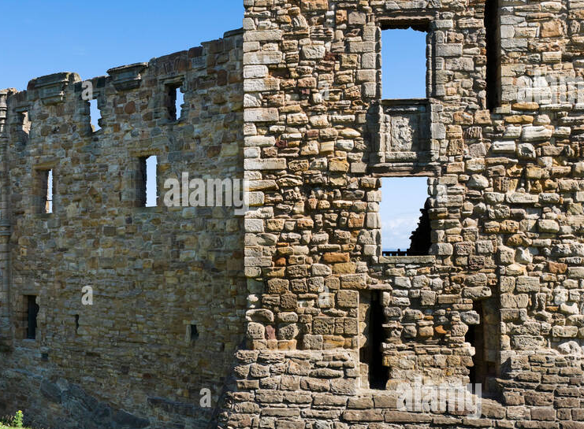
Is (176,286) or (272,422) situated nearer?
(272,422)

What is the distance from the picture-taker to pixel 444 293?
10161 mm

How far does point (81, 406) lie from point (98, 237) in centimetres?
431

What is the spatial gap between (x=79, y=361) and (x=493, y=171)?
425 inches

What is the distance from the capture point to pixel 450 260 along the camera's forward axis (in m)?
10.2

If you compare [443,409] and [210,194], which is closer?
[443,409]

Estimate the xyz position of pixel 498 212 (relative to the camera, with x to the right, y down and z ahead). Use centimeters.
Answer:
(318, -1, 1022)

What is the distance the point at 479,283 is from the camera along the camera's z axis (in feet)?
33.4

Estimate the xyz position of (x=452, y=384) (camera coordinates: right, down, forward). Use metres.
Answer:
(2.46, 2.65, 9.98)

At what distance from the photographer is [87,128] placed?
15.5 metres

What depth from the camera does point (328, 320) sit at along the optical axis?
399 inches

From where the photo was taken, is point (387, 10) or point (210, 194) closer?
point (387, 10)

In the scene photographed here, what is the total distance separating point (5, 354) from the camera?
16.8 metres

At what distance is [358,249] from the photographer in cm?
1020

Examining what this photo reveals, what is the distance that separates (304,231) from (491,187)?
2974 mm

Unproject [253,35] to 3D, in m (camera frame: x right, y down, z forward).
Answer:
(-0.66, -2.98, 10.41)

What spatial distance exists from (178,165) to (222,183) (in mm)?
1301

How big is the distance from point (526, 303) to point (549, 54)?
388 cm

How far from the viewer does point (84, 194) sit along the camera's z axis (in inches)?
607

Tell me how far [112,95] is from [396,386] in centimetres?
974

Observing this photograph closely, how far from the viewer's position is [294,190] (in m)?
10.3
